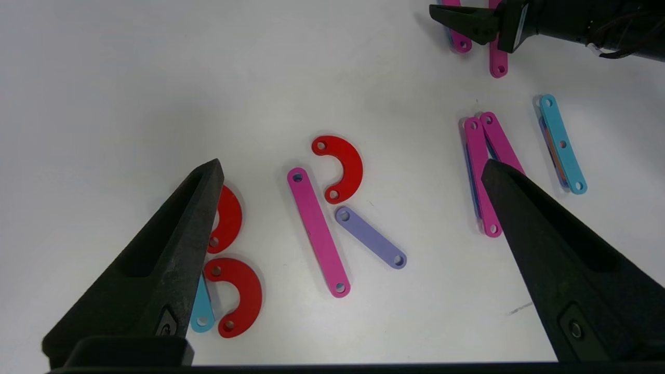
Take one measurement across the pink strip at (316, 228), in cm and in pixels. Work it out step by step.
True size ≈ 13.1 cm
Edge pixels: (294, 169), (343, 296)
Size in the image = √((343 - 294)² + (296 - 169)²) = 136 px
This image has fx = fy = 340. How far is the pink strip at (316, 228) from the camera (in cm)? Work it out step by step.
Distance = focal length · true size / size in the image = 340 · 13.1 / 136 = 32.8 cm
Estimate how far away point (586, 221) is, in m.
0.385
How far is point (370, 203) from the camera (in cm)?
34.2
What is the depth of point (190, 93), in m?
0.324
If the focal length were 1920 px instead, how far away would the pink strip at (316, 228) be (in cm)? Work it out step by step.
Distance = focal length · true size / size in the image = 1920 · 13.1 / 136 = 184.9 cm
